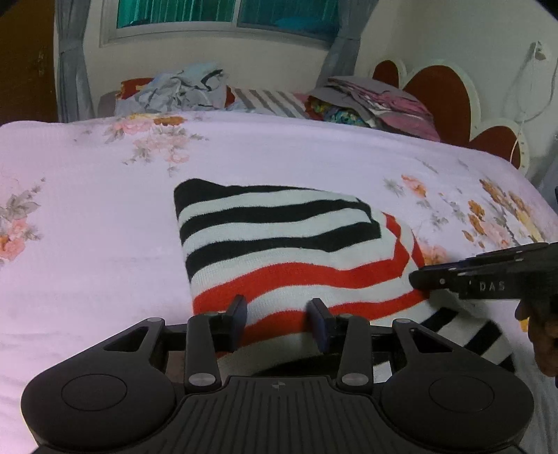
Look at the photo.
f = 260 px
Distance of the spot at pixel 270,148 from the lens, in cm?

Approximately 37.1 cm.

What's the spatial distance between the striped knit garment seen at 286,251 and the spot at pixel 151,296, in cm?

Approximately 10.6 cm.

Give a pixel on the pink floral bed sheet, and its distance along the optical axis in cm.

87,237, 19.5 cm

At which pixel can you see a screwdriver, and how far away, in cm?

No screwdriver visible.

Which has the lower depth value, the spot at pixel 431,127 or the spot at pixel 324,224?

The spot at pixel 324,224.

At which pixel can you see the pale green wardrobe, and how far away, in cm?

Not in this picture.

